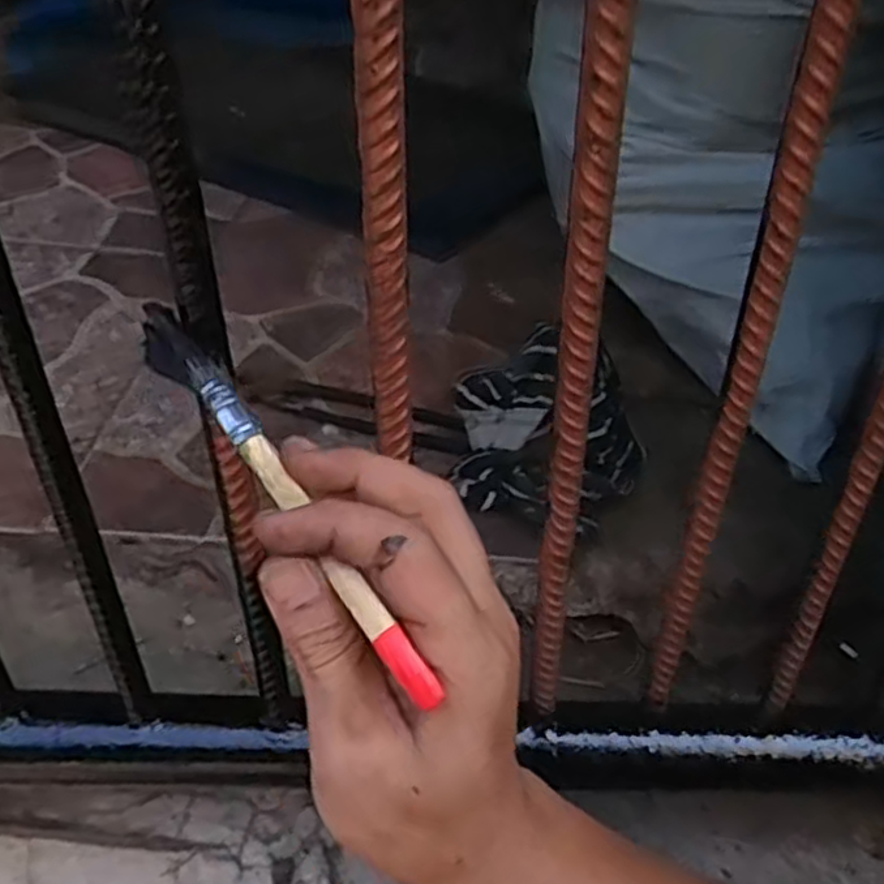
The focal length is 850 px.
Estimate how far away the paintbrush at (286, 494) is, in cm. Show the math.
Edge pixels: (143, 312), (444, 697)
Physical span parallel to the image plane ~ 14.6 cm
Span in the image = sqrt((444 - 143)**2 + (697 - 312)**2) = 489 px
Depth = focal length * physical span / span in the image = 850 * 14.6 / 489 = 25.4 cm
